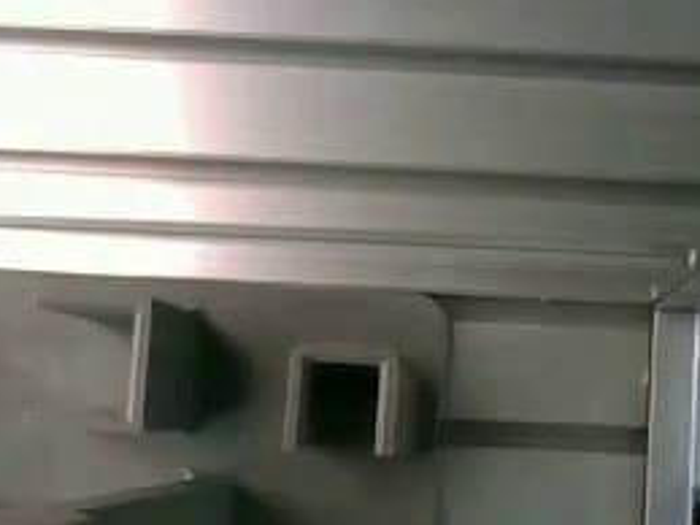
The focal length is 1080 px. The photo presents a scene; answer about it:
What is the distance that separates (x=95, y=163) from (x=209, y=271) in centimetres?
5.1

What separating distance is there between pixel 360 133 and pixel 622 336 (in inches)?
4.18

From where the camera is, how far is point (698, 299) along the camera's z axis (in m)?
0.280

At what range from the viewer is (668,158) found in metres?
0.339

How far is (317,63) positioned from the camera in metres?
0.360

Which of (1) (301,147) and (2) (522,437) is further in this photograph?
(1) (301,147)

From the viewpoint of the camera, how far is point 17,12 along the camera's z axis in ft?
1.238

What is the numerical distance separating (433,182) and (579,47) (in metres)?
0.064

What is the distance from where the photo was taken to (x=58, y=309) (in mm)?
326

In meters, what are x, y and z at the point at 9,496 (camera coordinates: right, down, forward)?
(-0.105, 0.073, 0.348)

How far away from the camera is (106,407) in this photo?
1.138 ft

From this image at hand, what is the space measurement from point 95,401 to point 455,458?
0.113 meters

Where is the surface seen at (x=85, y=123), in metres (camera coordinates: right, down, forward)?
(-0.083, -0.043, 0.369)

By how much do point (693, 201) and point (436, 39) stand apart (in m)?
0.098

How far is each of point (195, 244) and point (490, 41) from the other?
0.114 m

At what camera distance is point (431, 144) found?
351 millimetres

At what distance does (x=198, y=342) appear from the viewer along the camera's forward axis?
0.339m

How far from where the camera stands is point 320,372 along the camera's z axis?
1.013 ft

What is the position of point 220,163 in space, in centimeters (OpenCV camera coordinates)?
(-4.0, -3.1, 36.1)
